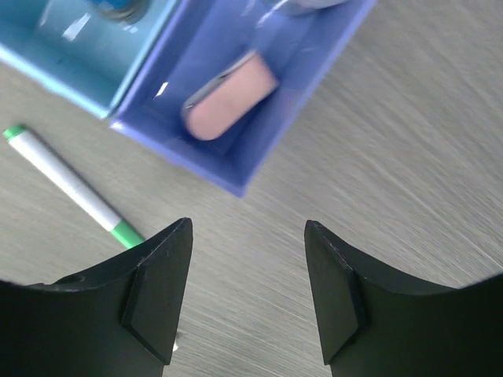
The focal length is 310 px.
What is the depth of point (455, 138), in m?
0.26
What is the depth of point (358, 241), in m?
0.28
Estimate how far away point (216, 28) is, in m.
0.20
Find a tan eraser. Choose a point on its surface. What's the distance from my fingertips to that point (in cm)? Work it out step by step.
Where the fingertips would meet: pixel (246, 225), depth ≈ 14.9 cm
Tan eraser: pixel (229, 96), depth ≈ 18.3 cm
Ahead = object depth − fingertip depth = 18.3 − 14.9 = 3.4 cm
Right of the fingertips ≈ -1.1 cm
Down from the fingertips ≈ -7.3 cm
Distance = √(ahead² + right² + down²) = √(3.4² + (-1.1)² + (-7.3)²) = 8.1 cm
